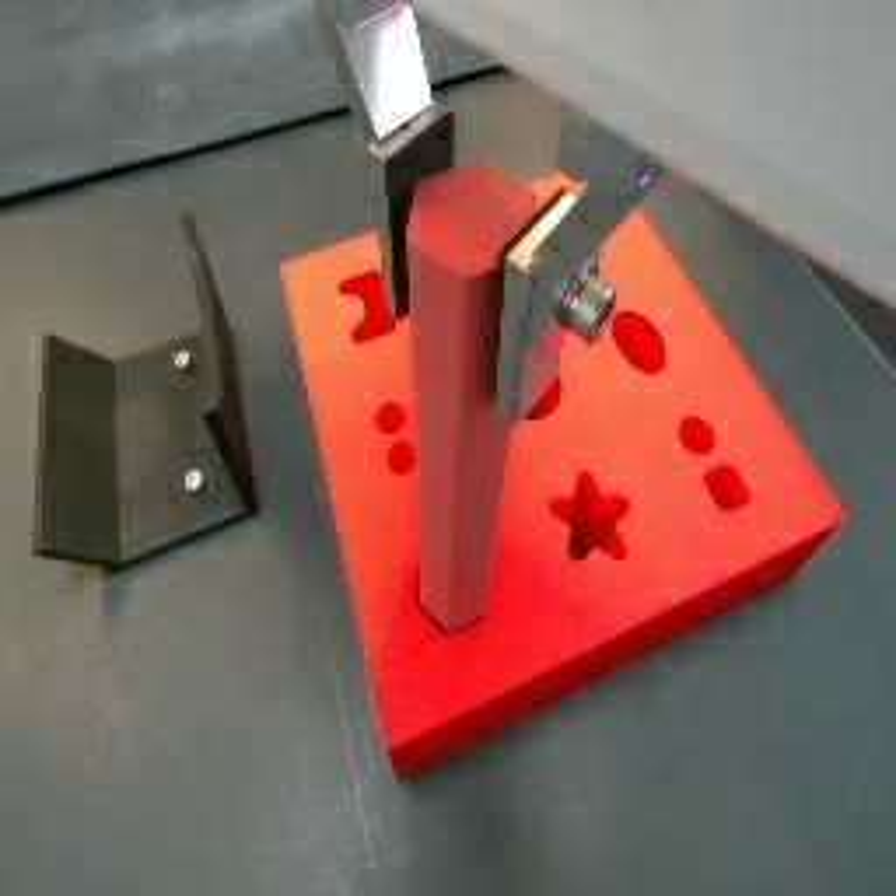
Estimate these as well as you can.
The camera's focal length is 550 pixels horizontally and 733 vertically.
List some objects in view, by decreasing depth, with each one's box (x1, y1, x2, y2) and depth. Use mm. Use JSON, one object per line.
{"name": "black metal bracket", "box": [32, 217, 259, 567], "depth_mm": 325}
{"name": "red shape sorter block", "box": [284, 214, 844, 777], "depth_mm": 262}

